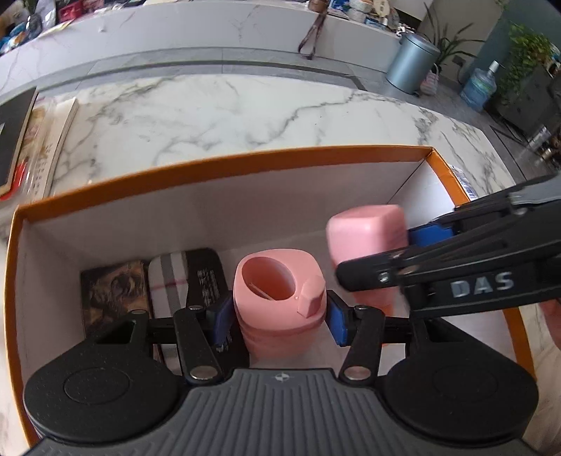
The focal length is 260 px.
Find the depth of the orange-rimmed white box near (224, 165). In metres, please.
0.142 m.

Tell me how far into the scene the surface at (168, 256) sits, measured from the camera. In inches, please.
7.7 in.

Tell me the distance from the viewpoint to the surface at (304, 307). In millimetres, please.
119 mm.

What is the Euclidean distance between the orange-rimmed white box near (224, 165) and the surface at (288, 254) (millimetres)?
61 mm.

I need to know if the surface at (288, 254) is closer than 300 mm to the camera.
Yep.

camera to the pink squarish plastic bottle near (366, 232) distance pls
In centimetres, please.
13.8 cm.

